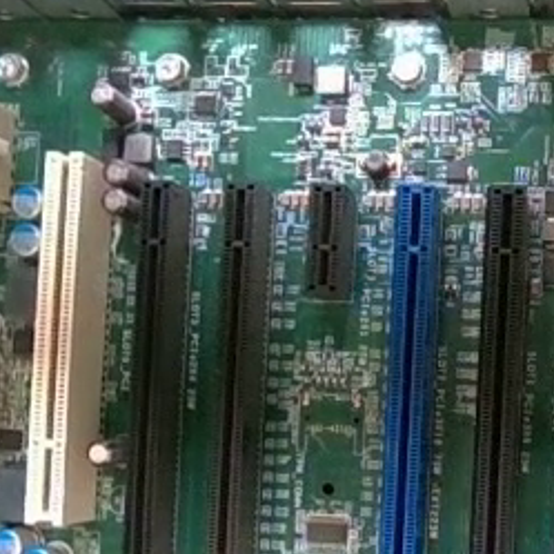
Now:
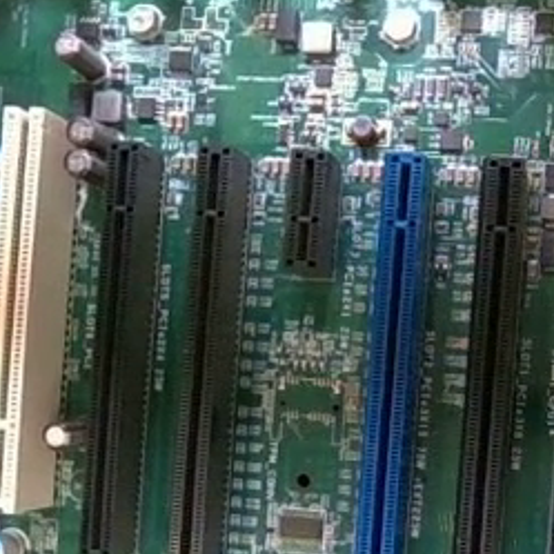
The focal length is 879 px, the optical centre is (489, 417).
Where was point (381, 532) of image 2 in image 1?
[403, 534]
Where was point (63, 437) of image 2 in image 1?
[105, 454]
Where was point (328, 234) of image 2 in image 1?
[346, 260]
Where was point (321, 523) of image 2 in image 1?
[346, 528]
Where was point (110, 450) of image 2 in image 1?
[149, 465]
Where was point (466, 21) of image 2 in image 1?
[467, 61]
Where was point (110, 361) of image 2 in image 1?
[147, 383]
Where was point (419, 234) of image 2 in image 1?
[430, 258]
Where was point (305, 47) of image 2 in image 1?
[320, 89]
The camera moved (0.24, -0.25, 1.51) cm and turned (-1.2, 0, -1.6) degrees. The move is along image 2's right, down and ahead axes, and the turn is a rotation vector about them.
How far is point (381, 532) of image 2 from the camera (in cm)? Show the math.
Same point in image 1: (403, 534)
Lens distortion: small
Corrected for the turn = (403, 534) rotated by (1.2, 0, 1.6) degrees = (400, 513)
Shift in x = 400 - 381 = 19 px
Pixels from centre = 400 - 489 = -89 px
Depth = (focal length * move right - pixels from centre * move ahead) / shift = (879 * 0.24 - (-89) * 1.51) / 19 = (210.96 - (-134.39)) / 19 = 345.35 / 19 = 18.2 cm
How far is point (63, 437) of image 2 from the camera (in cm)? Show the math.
Same point in image 1: (105, 454)
Lens distortion: small
Corrected for the turn = (105, 454) rotated by (1.2, 0, 1.6) degrees = (105, 425)
Shift in x = 105 - 63 = 42 px
Pixels from centre = 105 - 489 = -384 px
Depth = (focal length * move right - pixels from centre * move ahead) / shift = (879 * 0.24 - (-384) * 1.51) / 42 = (210.96 - (-579.84)) / 42 = 790.8 / 42 = 18.8 cm
